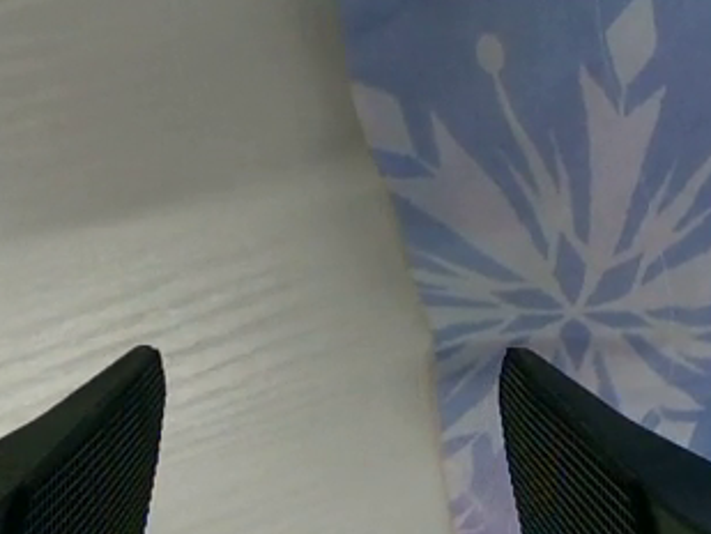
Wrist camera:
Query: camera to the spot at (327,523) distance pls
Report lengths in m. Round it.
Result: It's 0.21 m away.
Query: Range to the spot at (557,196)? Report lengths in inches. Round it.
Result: Roughly 8 in.
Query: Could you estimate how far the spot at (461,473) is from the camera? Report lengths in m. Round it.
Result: 0.21 m.
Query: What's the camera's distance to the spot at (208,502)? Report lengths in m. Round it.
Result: About 0.20 m.
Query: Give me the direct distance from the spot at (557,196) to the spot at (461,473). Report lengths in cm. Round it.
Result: approx 7 cm
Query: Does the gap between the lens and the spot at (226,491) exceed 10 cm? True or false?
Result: true
